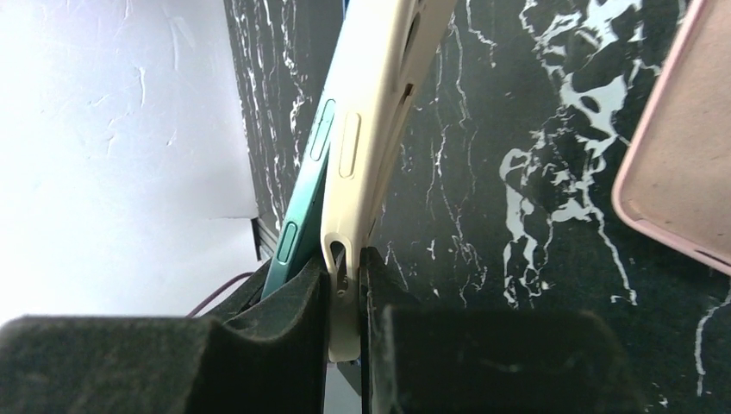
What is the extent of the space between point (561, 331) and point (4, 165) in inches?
29.12

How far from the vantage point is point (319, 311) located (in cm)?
9.7

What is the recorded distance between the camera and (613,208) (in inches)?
6.29

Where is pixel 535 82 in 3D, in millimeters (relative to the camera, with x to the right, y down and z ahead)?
(81, -61, 177)

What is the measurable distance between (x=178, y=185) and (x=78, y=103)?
18.8 centimetres

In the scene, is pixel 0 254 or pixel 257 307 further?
pixel 0 254

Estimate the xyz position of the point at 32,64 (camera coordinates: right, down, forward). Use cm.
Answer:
(-47.1, -20.7, 52.2)

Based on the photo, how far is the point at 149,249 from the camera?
0.663 m

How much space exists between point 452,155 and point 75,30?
60.8 centimetres

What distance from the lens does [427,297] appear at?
11.64 inches

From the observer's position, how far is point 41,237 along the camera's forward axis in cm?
57.7

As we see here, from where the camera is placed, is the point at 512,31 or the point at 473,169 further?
the point at 473,169

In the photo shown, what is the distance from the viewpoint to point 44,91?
53.6cm

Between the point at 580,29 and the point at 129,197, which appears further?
the point at 129,197

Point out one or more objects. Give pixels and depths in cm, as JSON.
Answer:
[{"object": "cream phone case", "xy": [379, 95], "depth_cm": 9.0}, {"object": "pink case", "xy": [681, 164], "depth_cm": 13.3}]

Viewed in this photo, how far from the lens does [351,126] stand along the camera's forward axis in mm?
93

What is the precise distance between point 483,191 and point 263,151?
0.446 m

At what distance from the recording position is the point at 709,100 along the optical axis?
0.122 metres
